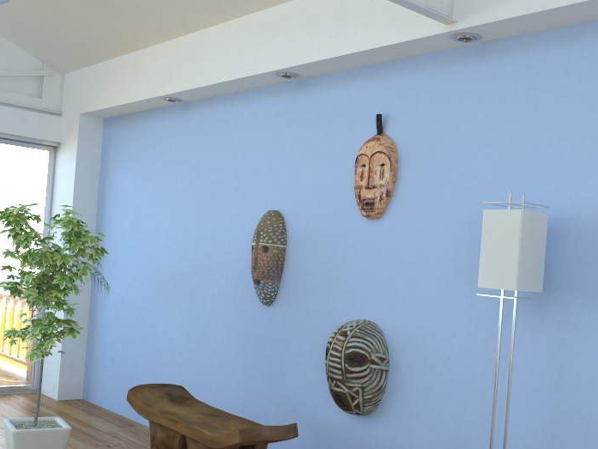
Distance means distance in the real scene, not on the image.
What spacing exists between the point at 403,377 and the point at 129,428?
7.77ft

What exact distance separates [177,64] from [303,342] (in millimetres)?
2005

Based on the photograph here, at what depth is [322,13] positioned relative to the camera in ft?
12.6

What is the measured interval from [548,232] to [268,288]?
1.73 meters

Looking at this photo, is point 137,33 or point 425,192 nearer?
point 425,192

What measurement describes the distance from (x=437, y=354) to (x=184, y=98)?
258 centimetres

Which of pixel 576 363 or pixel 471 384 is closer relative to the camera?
pixel 576 363

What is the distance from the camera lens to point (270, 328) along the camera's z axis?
4242 millimetres

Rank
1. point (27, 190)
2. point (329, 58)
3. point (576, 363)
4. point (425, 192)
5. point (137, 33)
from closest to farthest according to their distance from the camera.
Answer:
point (576, 363)
point (425, 192)
point (329, 58)
point (137, 33)
point (27, 190)

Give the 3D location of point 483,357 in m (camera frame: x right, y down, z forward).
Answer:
(0.77, 0.56, 3.14)

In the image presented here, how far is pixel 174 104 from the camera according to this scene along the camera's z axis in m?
5.25

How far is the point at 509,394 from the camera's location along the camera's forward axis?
2885 millimetres

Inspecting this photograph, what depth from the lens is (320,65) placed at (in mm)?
3916

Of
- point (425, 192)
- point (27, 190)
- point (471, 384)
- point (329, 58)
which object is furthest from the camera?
point (27, 190)

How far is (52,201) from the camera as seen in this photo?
6.20 metres

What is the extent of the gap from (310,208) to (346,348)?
0.87m

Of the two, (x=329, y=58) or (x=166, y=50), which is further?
(x=166, y=50)

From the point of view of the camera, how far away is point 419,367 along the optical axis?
339 centimetres

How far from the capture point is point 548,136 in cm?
301

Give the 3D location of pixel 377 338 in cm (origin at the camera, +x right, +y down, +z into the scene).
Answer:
(37, 54, 355)

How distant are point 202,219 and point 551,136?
250 cm

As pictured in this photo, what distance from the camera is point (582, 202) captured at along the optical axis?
2.87 metres

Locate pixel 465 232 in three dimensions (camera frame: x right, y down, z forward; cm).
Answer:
(72, 3, 327)
